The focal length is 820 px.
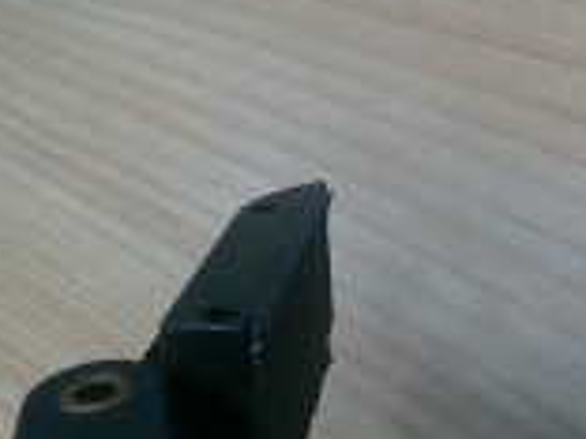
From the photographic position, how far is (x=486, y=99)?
0.15 meters

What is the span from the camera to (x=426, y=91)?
0.509 ft

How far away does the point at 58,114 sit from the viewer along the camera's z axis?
0.575 ft

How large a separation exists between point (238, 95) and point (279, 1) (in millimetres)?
27

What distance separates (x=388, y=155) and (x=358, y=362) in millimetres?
41

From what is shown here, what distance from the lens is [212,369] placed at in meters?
0.07

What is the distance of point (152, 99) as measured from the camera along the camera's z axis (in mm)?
171

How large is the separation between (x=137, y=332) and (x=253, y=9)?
0.08m

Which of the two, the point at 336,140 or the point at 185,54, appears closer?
the point at 336,140

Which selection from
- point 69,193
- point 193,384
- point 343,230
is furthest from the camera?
point 69,193

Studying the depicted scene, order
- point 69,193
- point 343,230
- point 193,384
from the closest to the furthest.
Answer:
point 193,384 → point 343,230 → point 69,193

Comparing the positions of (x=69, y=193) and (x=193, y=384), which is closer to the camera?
(x=193, y=384)

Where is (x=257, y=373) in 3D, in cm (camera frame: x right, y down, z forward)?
(-0.3, 1.3, 7.3)

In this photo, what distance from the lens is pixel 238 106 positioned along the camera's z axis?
16.5 centimetres

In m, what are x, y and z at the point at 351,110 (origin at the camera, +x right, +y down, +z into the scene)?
(0.012, -0.021, 0.157)

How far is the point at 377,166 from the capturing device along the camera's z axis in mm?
148

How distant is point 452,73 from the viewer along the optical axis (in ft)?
0.51

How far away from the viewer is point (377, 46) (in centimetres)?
16.5

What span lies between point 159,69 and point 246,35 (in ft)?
0.06

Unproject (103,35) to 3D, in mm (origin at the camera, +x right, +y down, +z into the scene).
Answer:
(-40, -40, 186)

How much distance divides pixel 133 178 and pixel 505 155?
0.07 meters

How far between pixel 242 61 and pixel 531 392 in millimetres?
91

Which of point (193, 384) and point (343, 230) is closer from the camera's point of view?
point (193, 384)
